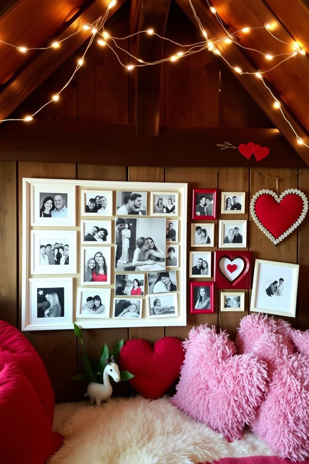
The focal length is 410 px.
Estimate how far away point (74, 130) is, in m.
2.03
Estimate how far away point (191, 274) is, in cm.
216.0
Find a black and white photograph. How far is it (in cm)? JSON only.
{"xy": [274, 287], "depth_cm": 219.1}
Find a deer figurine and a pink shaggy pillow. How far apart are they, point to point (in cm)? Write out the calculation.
Deer figurine: at (105, 387), depth: about 194.6 cm
Pink shaggy pillow: at (219, 382), depth: about 187.2 cm
Difference across the image: about 53.2 cm
Depth difference = 194.6 - 187.2 = 7.4 cm
Total distance = sqrt(difference across the image^2 + depth difference^2) = sqrt(53.2^2 + 7.4^2) = 53.7 cm
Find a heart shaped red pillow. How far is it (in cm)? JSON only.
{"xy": [152, 364], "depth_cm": 205.8}
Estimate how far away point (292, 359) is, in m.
1.88
